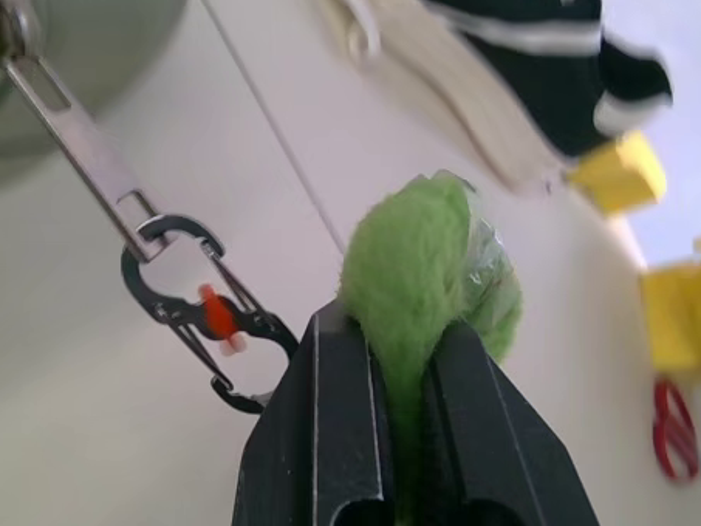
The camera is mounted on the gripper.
How far is the green plush keychain at <420, 279> away from point <452, 105>?
Approximately 0.361m.
How far is point <256, 481> away from point <395, 269>?
Approximately 0.032m.
How far is point <441, 395> away from point <427, 30>?
Approximately 0.343m.
How far is point <468, 333> away from point <341, 452>?
Approximately 0.025m.
From the camera's point of view, how much farther is point <427, 30> than the green plush keychain at <420, 279>?
Point <427, 30> sits 0.295m further back.
What distance is point <452, 105> from the camera at?
It's about 0.417m away.
What's the camera depth reading for point <441, 395>?
Roughly 0.068m from the viewpoint.
how far away is point <468, 333> from the camera in this shot
I'd estimate 0.078m.
